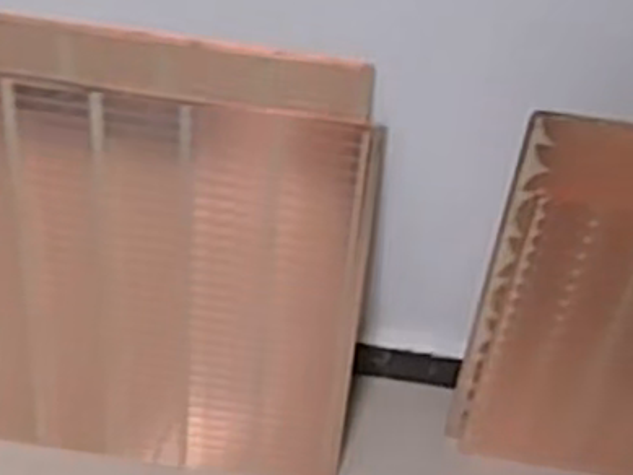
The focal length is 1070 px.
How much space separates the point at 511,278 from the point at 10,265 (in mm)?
566

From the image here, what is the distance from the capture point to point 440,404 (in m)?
1.450

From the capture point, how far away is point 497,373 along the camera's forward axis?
133.3cm

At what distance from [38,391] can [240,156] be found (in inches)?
17.85

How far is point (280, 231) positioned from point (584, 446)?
52.1 centimetres

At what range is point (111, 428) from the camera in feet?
4.519

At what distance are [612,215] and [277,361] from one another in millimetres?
430

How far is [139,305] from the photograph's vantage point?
1242mm

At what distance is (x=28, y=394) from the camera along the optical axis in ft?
4.440

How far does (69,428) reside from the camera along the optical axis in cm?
138.5

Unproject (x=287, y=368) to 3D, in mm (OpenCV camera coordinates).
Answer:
(-35, 157, 1291)

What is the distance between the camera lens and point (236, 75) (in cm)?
104.3

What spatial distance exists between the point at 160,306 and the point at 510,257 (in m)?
0.403

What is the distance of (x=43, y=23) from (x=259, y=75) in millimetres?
221

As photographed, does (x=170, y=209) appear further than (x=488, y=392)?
No

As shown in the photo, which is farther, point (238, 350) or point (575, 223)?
point (238, 350)

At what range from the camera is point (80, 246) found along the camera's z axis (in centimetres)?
119.3

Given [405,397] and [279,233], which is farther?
[405,397]

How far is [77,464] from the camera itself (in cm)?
140.4

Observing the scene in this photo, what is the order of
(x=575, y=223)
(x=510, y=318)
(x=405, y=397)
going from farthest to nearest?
(x=405, y=397)
(x=510, y=318)
(x=575, y=223)

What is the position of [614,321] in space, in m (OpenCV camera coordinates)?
(0.336, 0.095, 1.207)

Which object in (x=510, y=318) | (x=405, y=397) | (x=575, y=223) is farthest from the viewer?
(x=405, y=397)

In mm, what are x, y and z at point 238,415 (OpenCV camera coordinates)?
(-98, 224, 1355)
